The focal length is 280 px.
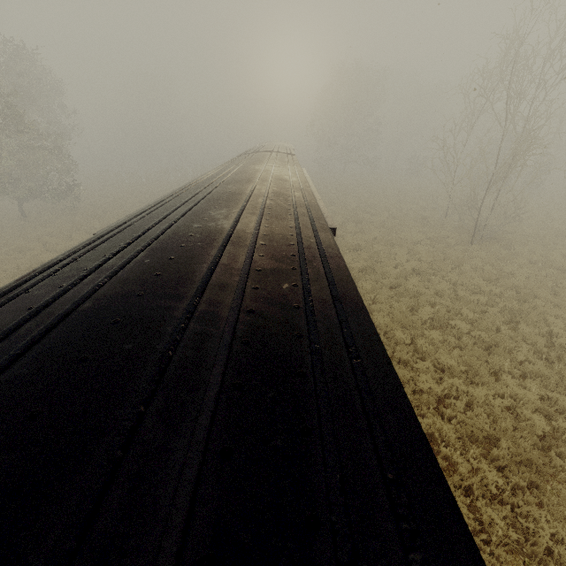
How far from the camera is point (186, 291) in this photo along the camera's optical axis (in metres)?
2.16

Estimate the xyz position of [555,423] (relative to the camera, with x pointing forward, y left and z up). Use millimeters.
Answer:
(6695, -6455, -3316)

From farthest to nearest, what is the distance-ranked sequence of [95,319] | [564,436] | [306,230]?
[564,436]
[306,230]
[95,319]

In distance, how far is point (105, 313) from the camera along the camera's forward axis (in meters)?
1.91

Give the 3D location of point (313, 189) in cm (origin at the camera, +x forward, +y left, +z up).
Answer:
(693, -75, 228)

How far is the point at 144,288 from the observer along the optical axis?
2.18 metres

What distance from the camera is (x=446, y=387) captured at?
303 inches

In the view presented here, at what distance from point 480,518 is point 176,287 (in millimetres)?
7270

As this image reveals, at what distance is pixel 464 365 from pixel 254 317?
9038 mm

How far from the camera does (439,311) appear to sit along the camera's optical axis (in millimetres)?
11312

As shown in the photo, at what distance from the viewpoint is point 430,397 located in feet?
25.0

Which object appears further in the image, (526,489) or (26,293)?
(526,489)

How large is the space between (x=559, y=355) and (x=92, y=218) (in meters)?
30.0

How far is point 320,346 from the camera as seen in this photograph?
177 centimetres

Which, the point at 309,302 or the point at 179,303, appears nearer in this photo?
the point at 179,303

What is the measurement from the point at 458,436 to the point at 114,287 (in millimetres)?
7794

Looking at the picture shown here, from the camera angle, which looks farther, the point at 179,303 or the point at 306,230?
the point at 306,230

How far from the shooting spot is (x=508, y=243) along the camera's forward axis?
16.7 m

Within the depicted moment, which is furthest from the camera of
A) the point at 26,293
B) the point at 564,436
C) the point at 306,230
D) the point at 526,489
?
the point at 564,436

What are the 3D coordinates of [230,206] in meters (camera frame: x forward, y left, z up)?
(4.53, 0.84, 1.22)

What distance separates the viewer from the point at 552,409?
285 inches
